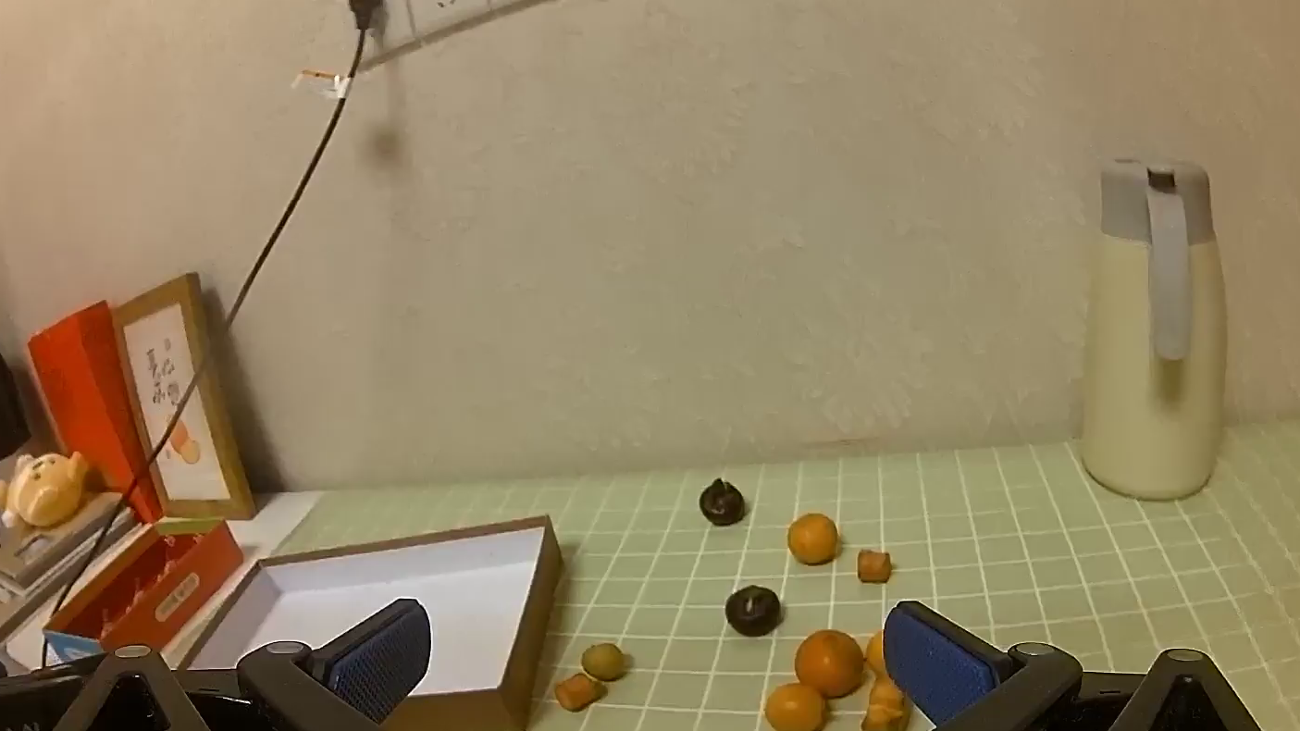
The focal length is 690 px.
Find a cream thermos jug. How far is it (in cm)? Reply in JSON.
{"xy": [1156, 315], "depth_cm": 38.1}
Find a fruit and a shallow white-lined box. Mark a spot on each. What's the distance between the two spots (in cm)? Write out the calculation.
Fruit: at (826, 662), depth ≈ 39.2 cm
Shallow white-lined box: at (482, 583), depth ≈ 59.2 cm
Offset in the image plane ≈ 25.7 cm
Depth offset = 59.2 - 39.2 = 20.0 cm
Total distance = √(offset in the image plane² + depth offset²) = √(25.7² + 20.0²) = 32.6 cm
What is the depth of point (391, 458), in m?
0.832
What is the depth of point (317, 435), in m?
0.848
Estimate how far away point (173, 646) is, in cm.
58.2
